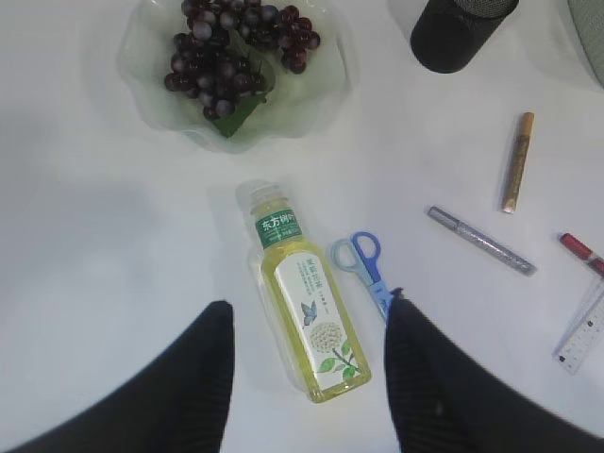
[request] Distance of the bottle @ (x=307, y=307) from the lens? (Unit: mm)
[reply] 413
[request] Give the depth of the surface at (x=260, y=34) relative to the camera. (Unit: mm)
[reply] 498
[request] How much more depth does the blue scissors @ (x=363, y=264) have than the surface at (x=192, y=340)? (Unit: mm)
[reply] 391
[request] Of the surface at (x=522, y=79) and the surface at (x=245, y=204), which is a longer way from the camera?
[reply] surface at (x=522, y=79)
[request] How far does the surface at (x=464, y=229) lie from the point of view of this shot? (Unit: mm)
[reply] 505
